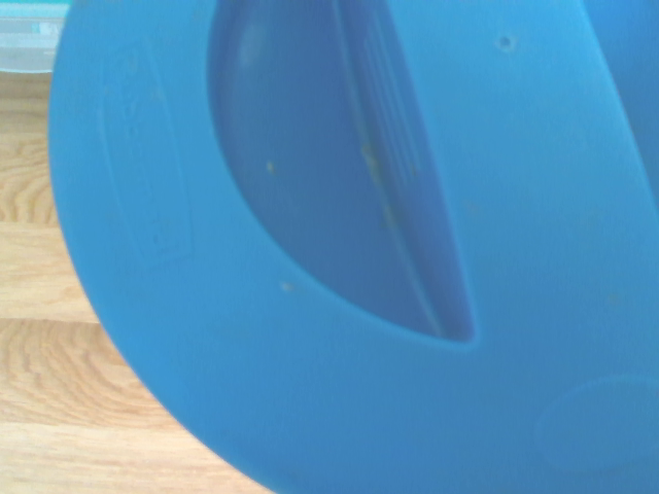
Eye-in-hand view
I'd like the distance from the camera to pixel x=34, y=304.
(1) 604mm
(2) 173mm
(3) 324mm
3
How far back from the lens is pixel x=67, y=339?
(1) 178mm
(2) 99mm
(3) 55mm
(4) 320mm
4
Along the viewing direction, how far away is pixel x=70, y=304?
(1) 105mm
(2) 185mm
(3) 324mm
3
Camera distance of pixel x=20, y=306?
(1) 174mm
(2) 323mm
2
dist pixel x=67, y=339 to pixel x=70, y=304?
18mm
